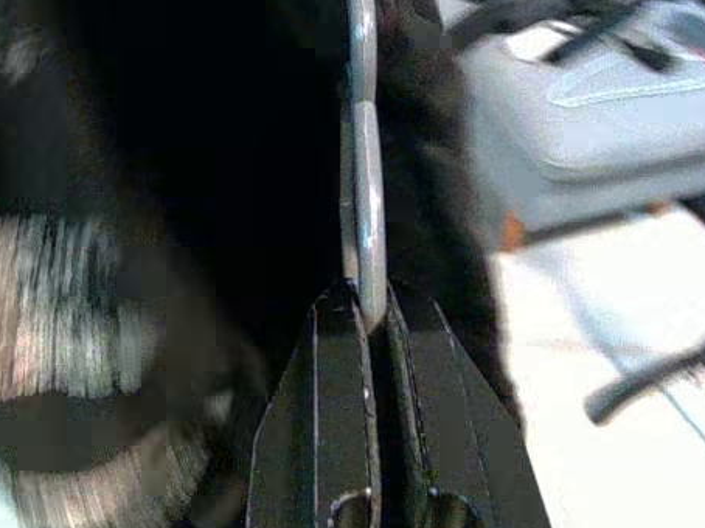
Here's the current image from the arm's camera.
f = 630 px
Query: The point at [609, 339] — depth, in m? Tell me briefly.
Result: Maybe 1.027 m.
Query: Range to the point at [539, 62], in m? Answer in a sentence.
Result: Its depth is about 0.923 m.
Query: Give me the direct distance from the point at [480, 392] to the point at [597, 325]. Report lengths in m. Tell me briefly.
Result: Best guess: 1.034 m.
